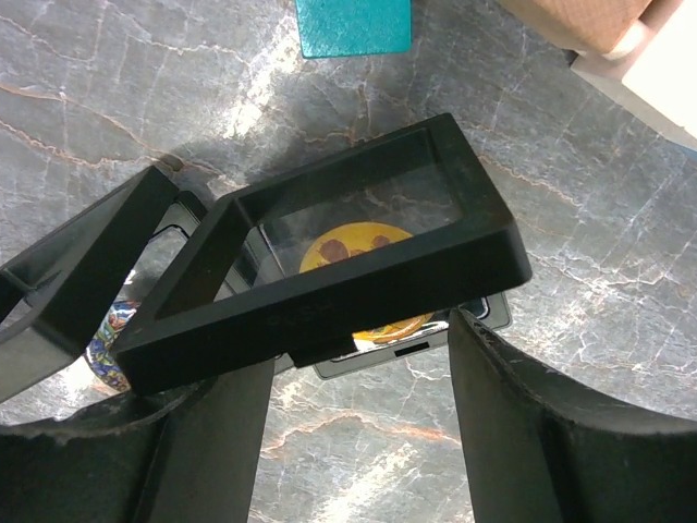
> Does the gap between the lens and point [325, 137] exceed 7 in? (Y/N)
N
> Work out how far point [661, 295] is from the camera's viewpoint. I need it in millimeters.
156 mm
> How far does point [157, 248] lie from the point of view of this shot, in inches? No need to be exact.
6 in
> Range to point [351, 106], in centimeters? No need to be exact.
13 cm
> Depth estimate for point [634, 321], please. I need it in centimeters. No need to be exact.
16 cm
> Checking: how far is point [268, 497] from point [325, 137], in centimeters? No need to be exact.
17 cm
